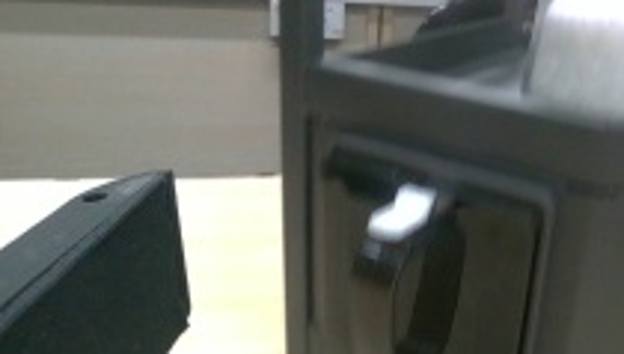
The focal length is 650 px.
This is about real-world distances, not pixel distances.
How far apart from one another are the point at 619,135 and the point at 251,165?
157.2 centimetres

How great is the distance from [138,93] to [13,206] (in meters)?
1.23

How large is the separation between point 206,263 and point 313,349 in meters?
0.11

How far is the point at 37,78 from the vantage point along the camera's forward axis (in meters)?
1.56

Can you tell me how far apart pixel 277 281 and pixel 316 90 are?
5.60 inches

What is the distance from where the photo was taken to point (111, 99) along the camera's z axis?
63.17 inches

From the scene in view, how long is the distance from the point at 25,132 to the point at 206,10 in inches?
19.48

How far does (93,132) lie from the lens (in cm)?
163.1

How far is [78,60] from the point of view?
1.56 meters

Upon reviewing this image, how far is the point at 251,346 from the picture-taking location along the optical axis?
0.866 ft

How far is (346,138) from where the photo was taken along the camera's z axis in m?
0.19

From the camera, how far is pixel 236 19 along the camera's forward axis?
155.0 cm

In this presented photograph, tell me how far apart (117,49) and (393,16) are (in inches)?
25.17

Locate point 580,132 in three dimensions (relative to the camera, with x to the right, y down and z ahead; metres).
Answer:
(0.065, -0.011, 0.148)

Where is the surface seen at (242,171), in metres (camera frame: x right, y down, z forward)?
(-0.167, -0.017, 1.704)

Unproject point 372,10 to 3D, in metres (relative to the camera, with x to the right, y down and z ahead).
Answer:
(0.150, -0.403, 1.552)

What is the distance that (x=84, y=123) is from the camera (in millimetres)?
1619

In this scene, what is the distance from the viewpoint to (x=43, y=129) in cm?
161.0
